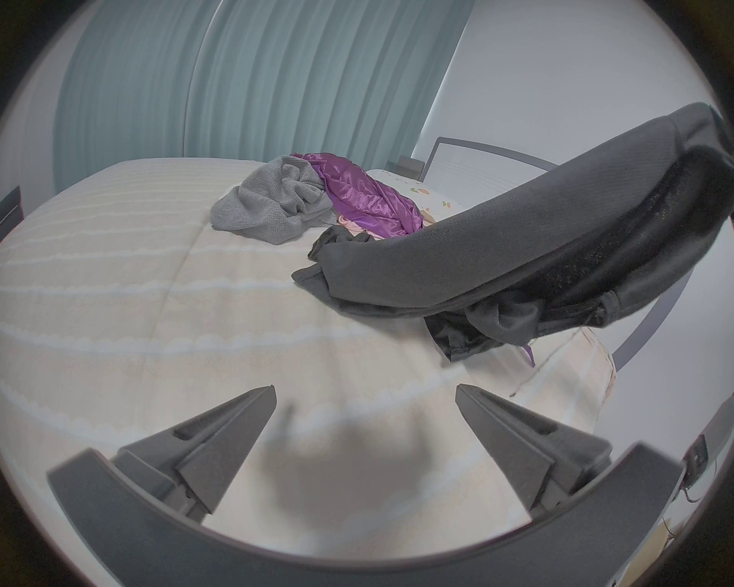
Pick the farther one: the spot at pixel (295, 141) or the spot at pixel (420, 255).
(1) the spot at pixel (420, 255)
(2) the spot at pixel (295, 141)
2
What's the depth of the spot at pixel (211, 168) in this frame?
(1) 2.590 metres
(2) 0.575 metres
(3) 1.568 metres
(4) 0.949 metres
2
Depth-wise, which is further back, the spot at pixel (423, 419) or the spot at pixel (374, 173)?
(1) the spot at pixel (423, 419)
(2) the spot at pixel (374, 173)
2
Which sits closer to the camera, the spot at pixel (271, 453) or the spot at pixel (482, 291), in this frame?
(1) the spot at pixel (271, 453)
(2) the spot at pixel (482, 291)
1
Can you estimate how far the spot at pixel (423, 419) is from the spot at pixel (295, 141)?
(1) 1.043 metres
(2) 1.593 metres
2
